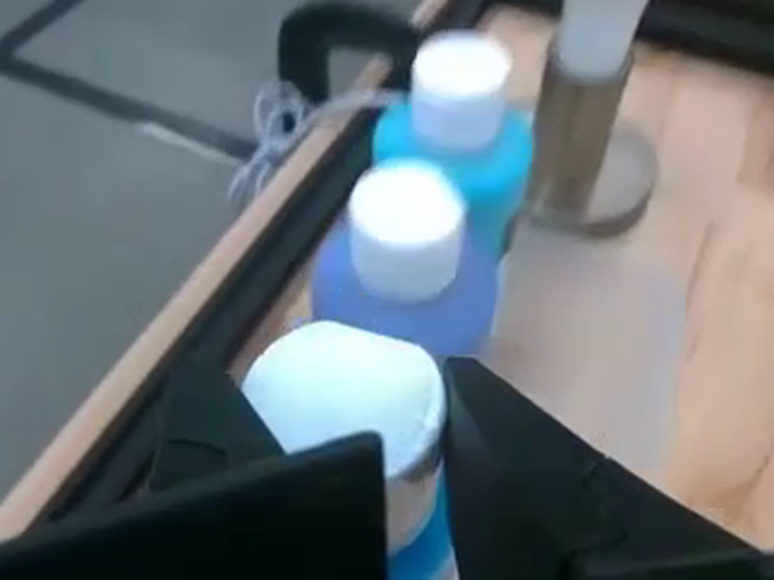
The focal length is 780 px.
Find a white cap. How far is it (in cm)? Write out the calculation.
Location: (408, 202)
Edge pixels: (406, 161), (406, 300)
Size in the image = 300 - 161 = 139 px
True size ≈ 3.4 cm
Depth = focal length * true size / size in the image = 780 * 3.4 / 139 = 19.1 cm
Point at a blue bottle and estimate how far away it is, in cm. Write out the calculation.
Location: (456, 128)
Edge pixels: (408, 98), (527, 166)
Size in the image = sqrt((527 - 408)^2 + (166 - 98)^2) = 137 px
True size ≈ 4.1 cm
Depth = focal length * true size / size in the image = 780 * 4.1 / 137 = 23.3 cm
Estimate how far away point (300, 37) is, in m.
0.467
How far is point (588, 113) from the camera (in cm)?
36.4
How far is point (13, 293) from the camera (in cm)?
141.3
